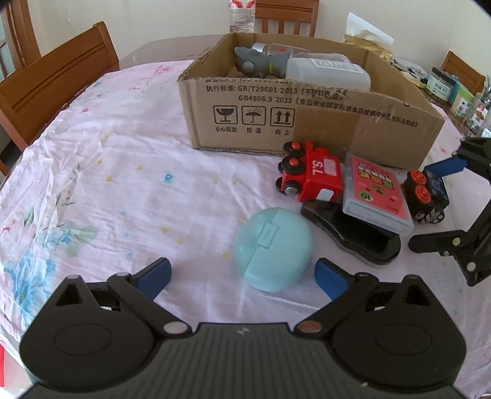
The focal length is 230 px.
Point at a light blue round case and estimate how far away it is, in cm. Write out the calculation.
Pixel: (273, 244)
Opposite edges: (248, 284), (296, 214)
Size in the image = sqrt((296 - 248)^2 + (284 - 214)^2) = 85 px
True size: about 5.5 cm
Distance = focal length * true size / size in the image = 230 * 5.5 / 85 = 14.9 cm
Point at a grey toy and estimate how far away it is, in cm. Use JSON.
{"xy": [254, 64], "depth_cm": 24.8}
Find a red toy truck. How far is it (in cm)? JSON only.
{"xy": [311, 172], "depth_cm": 16.4}
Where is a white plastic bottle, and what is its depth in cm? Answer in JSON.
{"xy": [322, 72], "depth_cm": 17.5}
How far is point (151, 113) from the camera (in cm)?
25.8
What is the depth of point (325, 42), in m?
0.295
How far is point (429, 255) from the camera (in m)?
0.147
